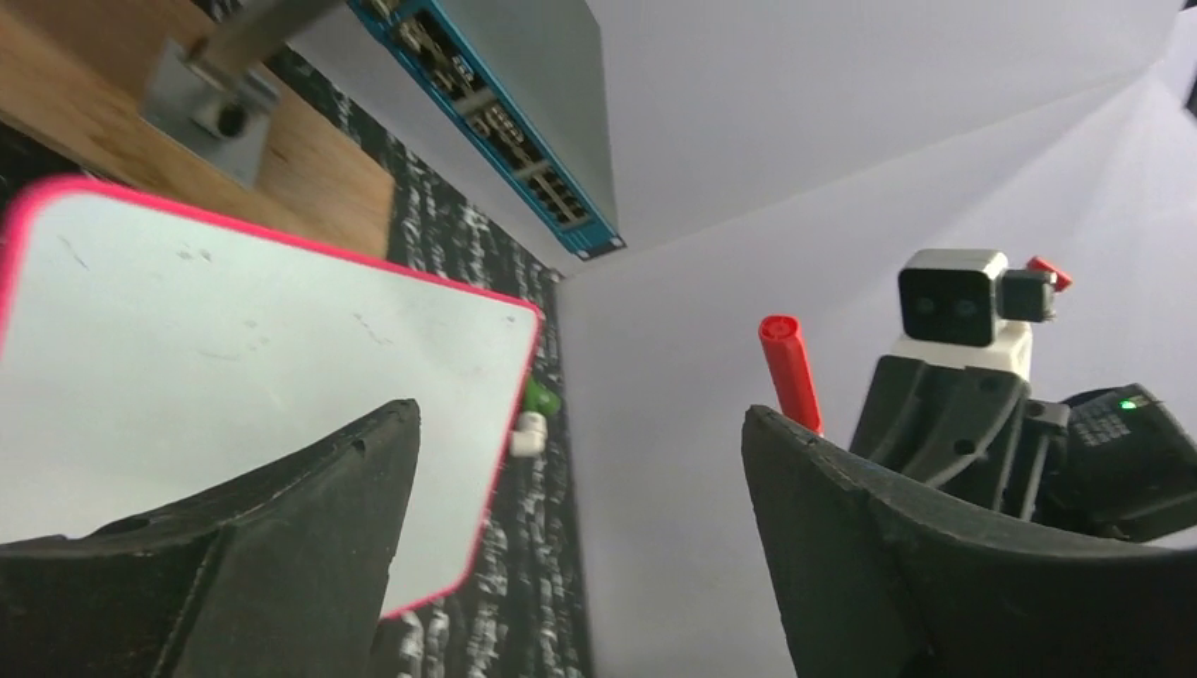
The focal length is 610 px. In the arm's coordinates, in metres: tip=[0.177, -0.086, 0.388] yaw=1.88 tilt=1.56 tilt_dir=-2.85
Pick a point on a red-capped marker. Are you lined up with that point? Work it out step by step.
Red-capped marker: at (784, 345)
Where the gripper would land if lowered vertically: left of the picture
Error right in the picture ≈ 0.039 m
Error up in the picture ≈ 0.031 m
Picture right, in the arm's axes = (cos(yaw), sin(yaw)) = (cos(1.88), sin(1.88)) = (-0.304, 0.953)
Picture up, in the arm's axes = (-sin(yaw), cos(yaw)) = (-0.953, -0.304)
Move = error right · picture right + error up · picture up = 0.039 · (-0.304, 0.953) + 0.031 · (-0.953, -0.304) = (-0.041, 0.028) m
Target = tip + move = (0.177, -0.086) + (-0.041, 0.028) = (0.136, -0.058) m
Length of the move = √((-0.041)² + 0.028²) = 0.050 m
Lined up (within 0.02 m)? 0.050 ≥ 0.02, so no
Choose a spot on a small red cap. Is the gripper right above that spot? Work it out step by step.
Small red cap: at (1036, 264)
Where the gripper would land if lowered vertically: left of the picture
Error right in the picture ≈ 0.164 m
Error up in the picture ≈ 0.126 m
Picture right, in the arm's axes = (cos(yaw), sin(yaw)) = (cos(1.88), sin(1.88)) = (-0.304, 0.953)
Picture up, in the arm's axes = (-sin(yaw), cos(yaw)) = (-0.953, -0.304)
Move = error right · picture right + error up · picture up = 0.164 · (-0.304, 0.953) + 0.126 · (-0.953, -0.304) = (-0.170, 0.118) m
Target = tip + move = (0.177, -0.086) + (-0.170, 0.118) = (0.007, 0.032) m
Length of the move = √((-0.170)² + 0.118²) = 0.207 m
Lined up (within 0.02 m)? 0.207 ≥ 0.02, so no
